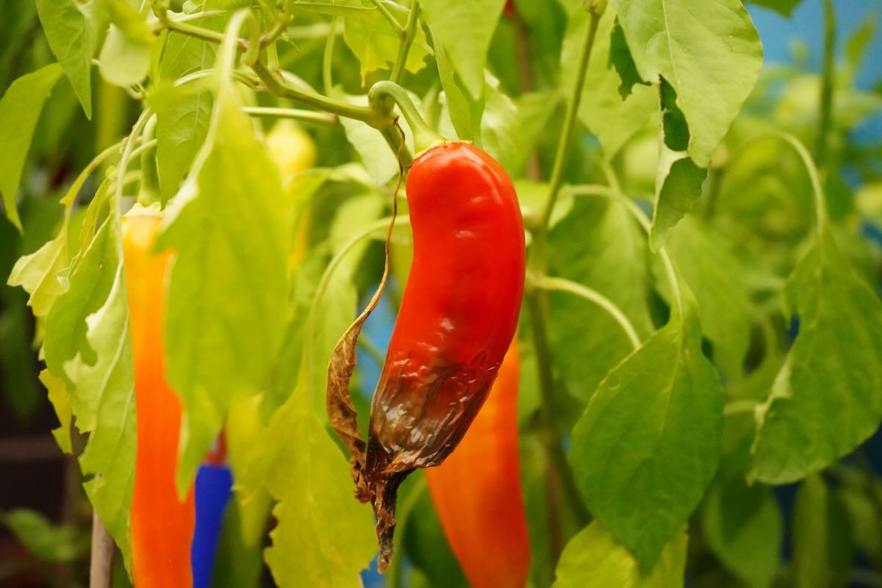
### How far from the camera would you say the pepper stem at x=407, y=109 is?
around 13.0 in

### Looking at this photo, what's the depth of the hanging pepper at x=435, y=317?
around 12.6 in

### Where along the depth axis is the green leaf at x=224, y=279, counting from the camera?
around 10.6 in

